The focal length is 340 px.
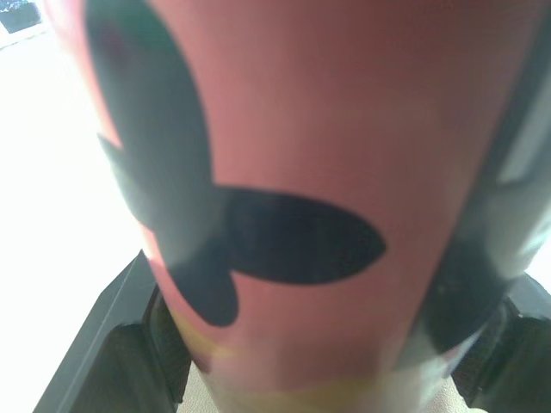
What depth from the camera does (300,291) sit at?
6.8cm

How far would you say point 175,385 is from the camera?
72 millimetres

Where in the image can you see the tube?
(283,214)

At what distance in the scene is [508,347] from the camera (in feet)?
0.212

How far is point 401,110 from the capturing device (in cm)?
4.9

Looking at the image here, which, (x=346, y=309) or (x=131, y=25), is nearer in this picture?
(x=131, y=25)

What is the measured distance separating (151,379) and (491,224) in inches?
2.83

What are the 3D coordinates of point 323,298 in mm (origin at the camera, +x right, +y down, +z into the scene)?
(9, 19, 69)

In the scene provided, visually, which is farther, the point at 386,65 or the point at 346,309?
the point at 346,309

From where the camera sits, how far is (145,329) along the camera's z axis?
62 millimetres

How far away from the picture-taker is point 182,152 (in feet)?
0.193

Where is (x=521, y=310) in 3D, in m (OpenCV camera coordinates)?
(0.047, 0.020, 0.065)

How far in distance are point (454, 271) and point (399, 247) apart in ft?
0.050

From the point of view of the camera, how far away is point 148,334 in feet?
0.205

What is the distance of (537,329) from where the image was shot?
0.205 feet

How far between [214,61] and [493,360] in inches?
2.97

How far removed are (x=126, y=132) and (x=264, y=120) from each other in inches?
1.10

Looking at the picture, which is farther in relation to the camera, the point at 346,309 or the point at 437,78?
the point at 346,309
